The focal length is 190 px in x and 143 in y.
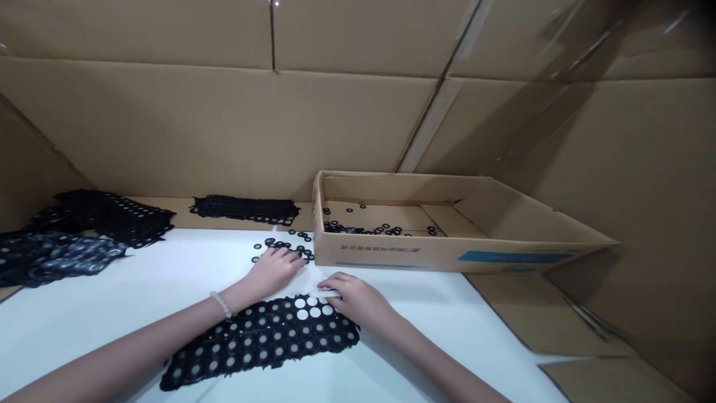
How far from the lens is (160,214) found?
0.38 metres

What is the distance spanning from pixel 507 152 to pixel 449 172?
0.14 meters

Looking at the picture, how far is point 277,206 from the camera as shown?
0.56 m

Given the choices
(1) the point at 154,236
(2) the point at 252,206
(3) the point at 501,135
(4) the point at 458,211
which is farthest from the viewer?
(4) the point at 458,211

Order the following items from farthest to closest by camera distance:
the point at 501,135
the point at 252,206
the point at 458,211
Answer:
the point at 458,211
the point at 501,135
the point at 252,206

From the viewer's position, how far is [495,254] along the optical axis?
42.0 centimetres

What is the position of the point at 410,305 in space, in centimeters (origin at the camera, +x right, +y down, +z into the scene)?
(8.8, 24.3, 36.4)

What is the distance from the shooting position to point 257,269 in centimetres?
30.1

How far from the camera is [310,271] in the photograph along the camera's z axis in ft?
1.26

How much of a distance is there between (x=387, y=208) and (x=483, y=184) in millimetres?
277

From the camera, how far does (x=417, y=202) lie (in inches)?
27.13

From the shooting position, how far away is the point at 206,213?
1.512 feet

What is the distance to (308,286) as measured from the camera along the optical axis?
0.35 meters

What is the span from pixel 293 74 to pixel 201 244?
54.5 centimetres

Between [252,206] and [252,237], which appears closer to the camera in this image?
[252,237]

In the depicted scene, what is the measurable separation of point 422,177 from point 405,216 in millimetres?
162

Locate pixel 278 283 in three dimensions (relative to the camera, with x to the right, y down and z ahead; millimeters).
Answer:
(-135, 191, 299)

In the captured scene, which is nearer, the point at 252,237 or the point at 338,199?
the point at 252,237

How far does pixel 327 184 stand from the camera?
1.854ft

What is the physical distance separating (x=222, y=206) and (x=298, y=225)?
0.26 metres

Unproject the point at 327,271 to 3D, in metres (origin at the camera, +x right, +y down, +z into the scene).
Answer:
(-0.065, 0.201, 0.399)

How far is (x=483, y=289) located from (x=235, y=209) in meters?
0.64

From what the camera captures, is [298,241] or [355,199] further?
[355,199]
